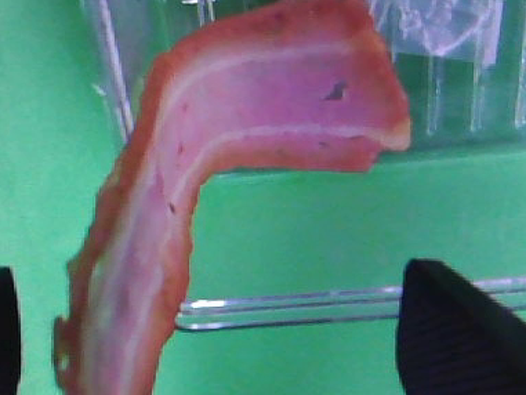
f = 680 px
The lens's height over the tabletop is 6 in.
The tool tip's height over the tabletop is 3 in.
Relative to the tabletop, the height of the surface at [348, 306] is 0 in.
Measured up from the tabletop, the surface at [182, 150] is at 1 in.
